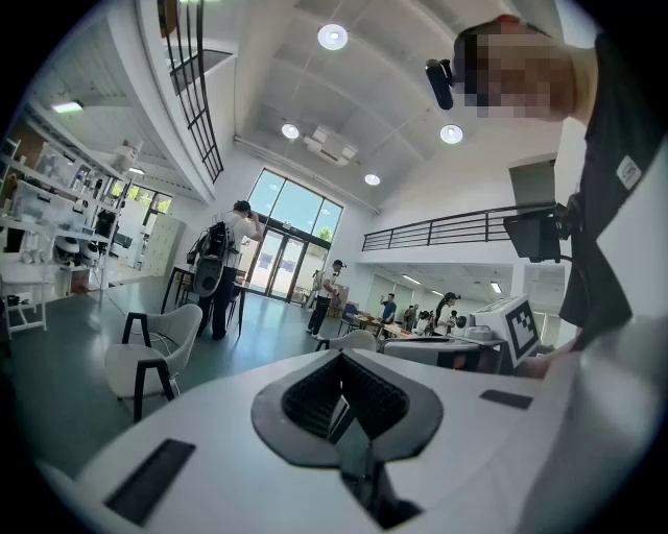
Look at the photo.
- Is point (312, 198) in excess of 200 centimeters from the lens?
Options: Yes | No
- Yes
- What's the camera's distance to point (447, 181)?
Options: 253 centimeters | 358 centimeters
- 358 centimeters
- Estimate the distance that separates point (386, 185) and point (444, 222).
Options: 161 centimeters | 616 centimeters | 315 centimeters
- 315 centimeters
